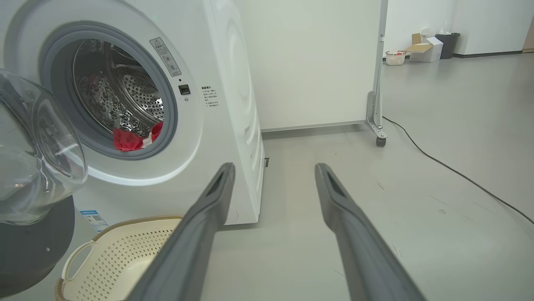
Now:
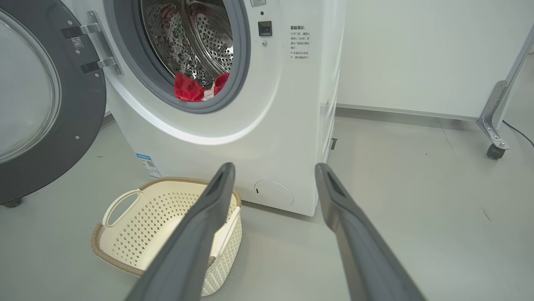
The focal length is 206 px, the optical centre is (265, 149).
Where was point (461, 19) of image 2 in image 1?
[331, 55]
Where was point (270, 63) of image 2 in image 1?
[193, 112]
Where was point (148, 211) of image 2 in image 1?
[104, 260]
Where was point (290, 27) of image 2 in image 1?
[201, 88]
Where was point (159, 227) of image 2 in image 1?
[118, 274]
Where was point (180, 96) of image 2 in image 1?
[121, 148]
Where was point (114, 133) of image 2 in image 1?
hidden
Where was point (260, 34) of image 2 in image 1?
[181, 93]
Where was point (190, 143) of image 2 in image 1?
[137, 186]
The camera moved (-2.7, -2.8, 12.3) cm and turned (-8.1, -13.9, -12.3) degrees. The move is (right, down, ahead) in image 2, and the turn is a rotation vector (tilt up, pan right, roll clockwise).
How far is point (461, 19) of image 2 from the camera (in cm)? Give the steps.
Same point in image 1: (331, 55)
Lens distortion: too large to triangulate
Depth ≈ 58.0 cm
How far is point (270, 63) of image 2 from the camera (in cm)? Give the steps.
Same point in image 1: (193, 112)
Lens distortion: small
Without the rotation = (193, 112) rotated by (8.1, 13.9, 12.3) degrees = (256, 74)
Disparity in x = 256 - 270 = -14 px
Pixels from centre = 256 - 265 = -9 px
Depth = (focal length * move right - pixels from centre * move ahead) / disparity = (206 * (-2.7) - (-9) * 12.3) / (-14) = (-556.2 - (-110.7)) / (-14) = -445.5 / (-14) = 31.8 cm
